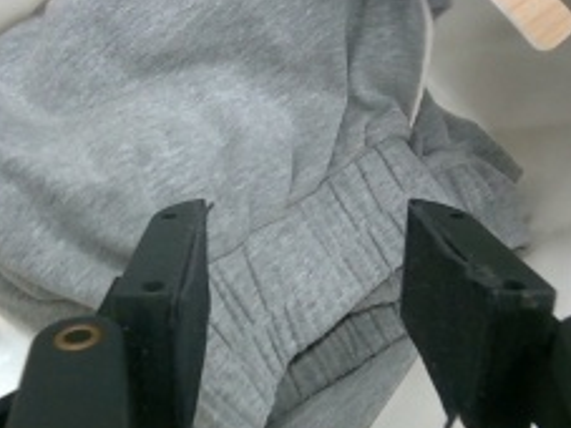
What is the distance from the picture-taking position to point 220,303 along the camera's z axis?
152 mm

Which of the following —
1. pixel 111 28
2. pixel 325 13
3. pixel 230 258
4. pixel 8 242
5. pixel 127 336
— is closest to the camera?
pixel 127 336

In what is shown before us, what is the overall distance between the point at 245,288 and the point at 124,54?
9.4 cm

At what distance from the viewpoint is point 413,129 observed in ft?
0.744

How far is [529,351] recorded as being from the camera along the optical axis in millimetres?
74

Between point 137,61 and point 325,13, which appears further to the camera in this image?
point 325,13

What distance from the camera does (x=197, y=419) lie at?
140mm

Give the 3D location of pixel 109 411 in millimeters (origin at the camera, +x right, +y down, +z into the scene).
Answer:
(-18, 21, 56)

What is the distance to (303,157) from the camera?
0.633 ft

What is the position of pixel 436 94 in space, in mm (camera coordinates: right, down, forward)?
(77, -62, 282)

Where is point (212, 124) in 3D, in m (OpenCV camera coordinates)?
(-0.024, -0.030, 0.180)

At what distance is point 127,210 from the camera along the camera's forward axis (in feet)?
0.467

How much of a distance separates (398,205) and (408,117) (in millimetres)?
39

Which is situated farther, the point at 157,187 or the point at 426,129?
the point at 426,129

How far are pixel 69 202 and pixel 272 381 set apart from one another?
0.249 ft

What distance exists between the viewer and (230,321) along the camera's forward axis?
15.4cm

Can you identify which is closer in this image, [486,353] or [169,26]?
[486,353]

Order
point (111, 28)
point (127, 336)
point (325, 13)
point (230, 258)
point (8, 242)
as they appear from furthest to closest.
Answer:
point (325, 13) → point (111, 28) → point (230, 258) → point (8, 242) → point (127, 336)

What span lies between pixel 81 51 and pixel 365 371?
0.147 metres

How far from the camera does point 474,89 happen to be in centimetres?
27.4

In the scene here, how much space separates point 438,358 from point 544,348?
0.019m

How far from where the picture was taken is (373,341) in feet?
0.652

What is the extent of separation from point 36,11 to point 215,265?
114 millimetres
